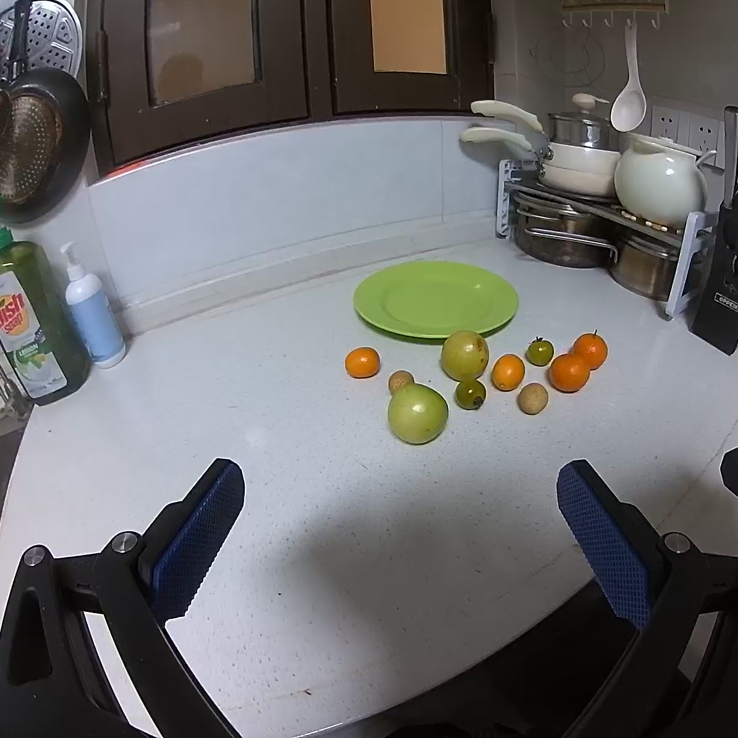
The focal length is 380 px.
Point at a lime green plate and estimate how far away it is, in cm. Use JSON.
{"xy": [416, 298], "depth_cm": 52.5}
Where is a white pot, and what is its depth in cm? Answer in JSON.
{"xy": [660, 183], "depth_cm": 40.0}
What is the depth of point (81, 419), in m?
0.34
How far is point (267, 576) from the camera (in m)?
0.22
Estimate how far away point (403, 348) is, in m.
0.44
